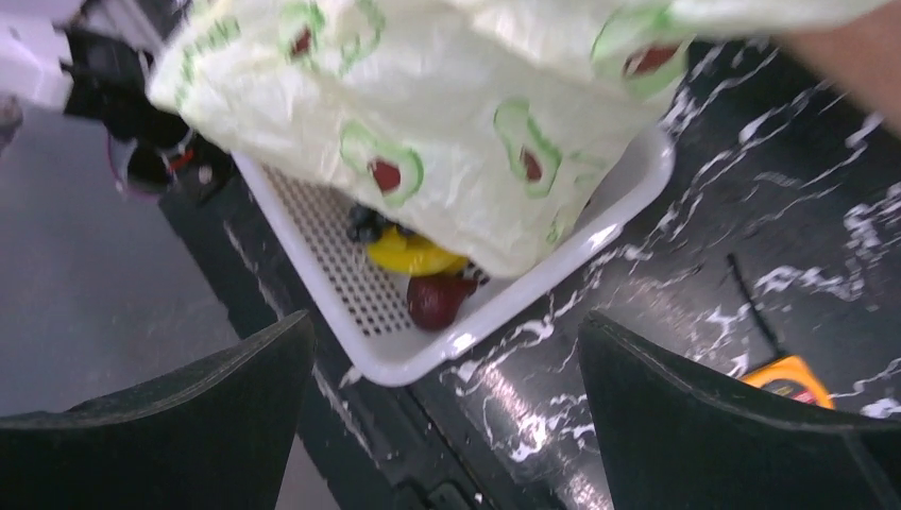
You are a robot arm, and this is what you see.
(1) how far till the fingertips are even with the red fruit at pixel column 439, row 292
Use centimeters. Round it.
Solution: 14
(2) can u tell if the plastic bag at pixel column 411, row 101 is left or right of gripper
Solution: left
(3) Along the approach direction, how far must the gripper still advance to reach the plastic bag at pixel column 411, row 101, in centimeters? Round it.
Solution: 13
